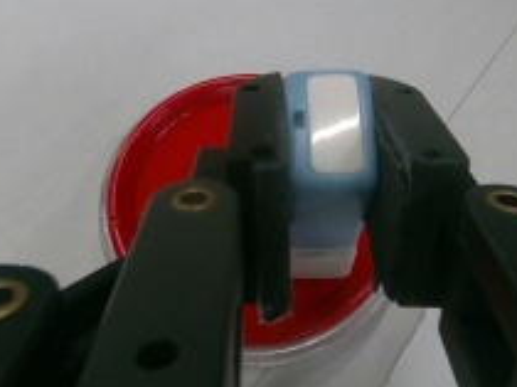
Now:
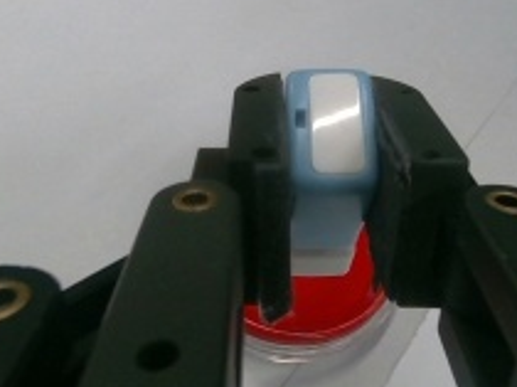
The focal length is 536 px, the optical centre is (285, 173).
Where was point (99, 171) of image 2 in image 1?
[5, 120]
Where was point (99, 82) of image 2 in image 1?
[8, 4]
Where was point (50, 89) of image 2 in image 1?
out of view
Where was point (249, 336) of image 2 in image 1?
hidden
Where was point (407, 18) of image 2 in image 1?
out of view
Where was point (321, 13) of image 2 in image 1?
out of view
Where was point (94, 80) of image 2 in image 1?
[1, 1]
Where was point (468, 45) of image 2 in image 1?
out of view
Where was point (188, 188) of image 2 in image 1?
on the gripper
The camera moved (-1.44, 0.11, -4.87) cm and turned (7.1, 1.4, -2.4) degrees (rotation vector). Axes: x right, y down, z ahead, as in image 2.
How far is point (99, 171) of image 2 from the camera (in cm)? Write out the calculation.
In image 1: (5, 120)
Lens distortion: small
With the camera's turn undone = (5, 120) rotated by (-7.1, -1.4, 2.4) degrees = (-9, 174)
Disparity in x = -9 - 99 = -108 px
Pixels from centre = -9 - 285 = -294 px
Depth = (focal length * move right - pixels from centre * move ahead) / disparity = (536 * (-1.44) - (-294) * (-4.87)) / (-108) = (-771.84 - 1431.78) / (-108) = -2203.62 / (-108) = 20.4 cm
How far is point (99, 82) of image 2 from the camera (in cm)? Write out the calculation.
In image 1: (8, 4)
Lens distortion: small
With the camera's turn undone = (8, 4) rotated by (-7.1, -1.4, 2.4) degrees = (6, 62)
Disparity in x = 6 - 99 = -93 px
Pixels from centre = 6 - 285 = -279 px
Depth = (focal length * move right - pixels from centre * move ahead) / disparity = (536 * (-1.44) - (-279) * (-4.87)) / (-93) = (-771.84 - 1358.73) / (-93) = -2130.57 / (-93) = 22.9 cm
